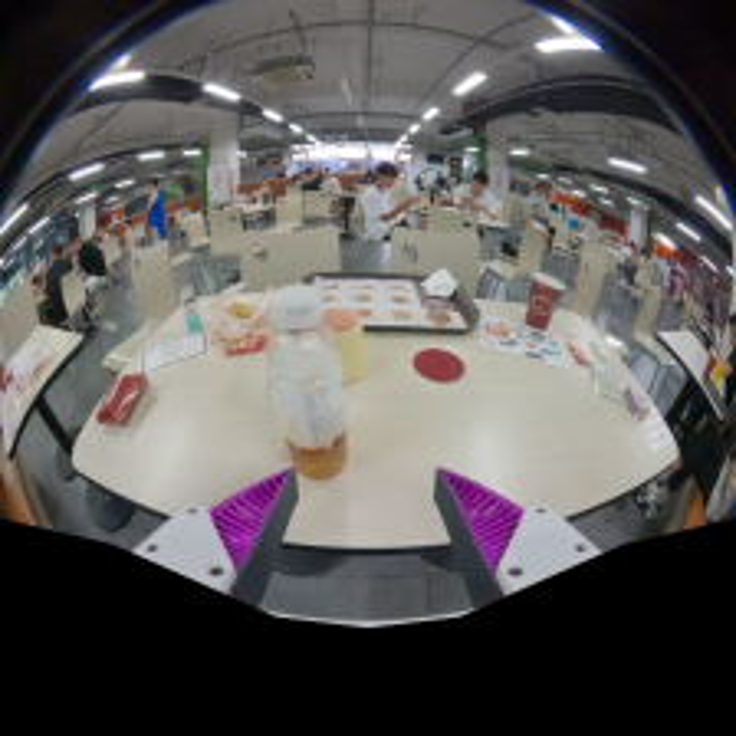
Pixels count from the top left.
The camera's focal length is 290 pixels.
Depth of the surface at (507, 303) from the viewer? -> 72cm
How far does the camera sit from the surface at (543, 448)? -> 34cm
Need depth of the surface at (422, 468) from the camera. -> 32cm
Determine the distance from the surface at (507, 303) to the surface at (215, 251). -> 230cm
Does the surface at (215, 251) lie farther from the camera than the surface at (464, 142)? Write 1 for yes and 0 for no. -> 0
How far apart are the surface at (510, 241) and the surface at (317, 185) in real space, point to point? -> 338cm
